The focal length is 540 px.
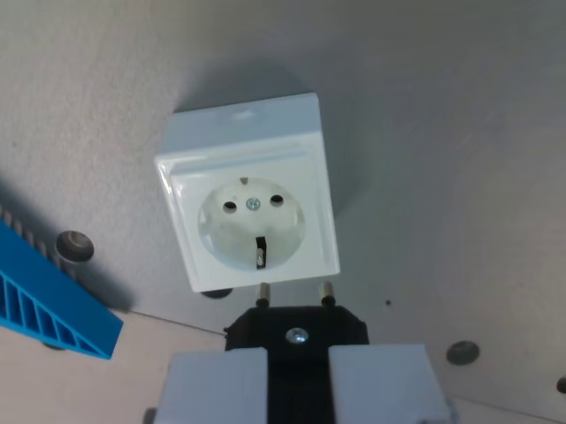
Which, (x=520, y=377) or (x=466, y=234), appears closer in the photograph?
(x=466, y=234)

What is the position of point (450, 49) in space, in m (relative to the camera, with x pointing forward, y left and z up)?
(0.218, -0.066, 0.069)

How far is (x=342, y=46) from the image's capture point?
0.218 metres

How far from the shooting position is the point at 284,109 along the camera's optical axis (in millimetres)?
214

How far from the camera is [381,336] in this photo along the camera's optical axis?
0.291m

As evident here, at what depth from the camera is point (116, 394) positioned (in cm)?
31.4

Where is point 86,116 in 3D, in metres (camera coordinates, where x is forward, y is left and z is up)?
(0.233, 0.084, 0.045)

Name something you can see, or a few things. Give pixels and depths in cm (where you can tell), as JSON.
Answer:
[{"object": "white socket", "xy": [251, 205], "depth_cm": 21.5}, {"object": "black plug", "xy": [297, 331]}, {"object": "grey plate", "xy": [441, 132], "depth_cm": 23.5}]

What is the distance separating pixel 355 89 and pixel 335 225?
6.5cm

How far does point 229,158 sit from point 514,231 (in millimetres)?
148

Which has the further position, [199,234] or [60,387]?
[60,387]

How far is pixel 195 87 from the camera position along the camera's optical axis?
8.91 inches

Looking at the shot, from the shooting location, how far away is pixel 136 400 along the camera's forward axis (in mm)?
316

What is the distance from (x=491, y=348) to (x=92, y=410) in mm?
229

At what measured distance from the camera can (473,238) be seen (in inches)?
10.28

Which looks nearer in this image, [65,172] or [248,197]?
[248,197]

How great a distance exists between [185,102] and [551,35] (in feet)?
0.490

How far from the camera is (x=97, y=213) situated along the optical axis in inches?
10.08
